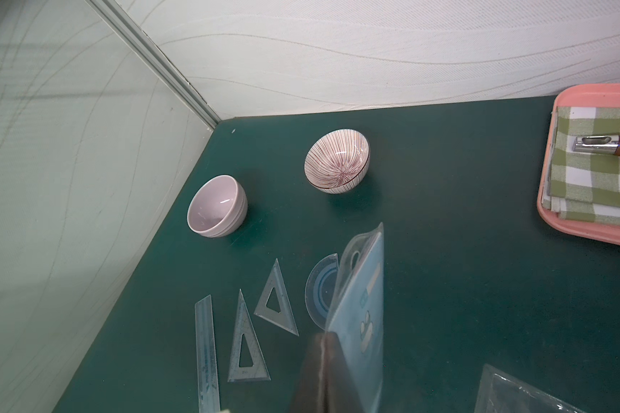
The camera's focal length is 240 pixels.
how far do the fingers have to go forward to get to the straight ruler at (206, 354)
Answer in cm. A rough figure will do.
Around 18 centimeters to go.
The straight ruler at (206, 354) sideways from the fingers: how far in cm? A rough figure will do.
Should be 19 centimeters left.
Based on the hand-eye camera, up or down to aim at the straight ruler at (206, 354)?
Head down to aim at the straight ruler at (206, 354).
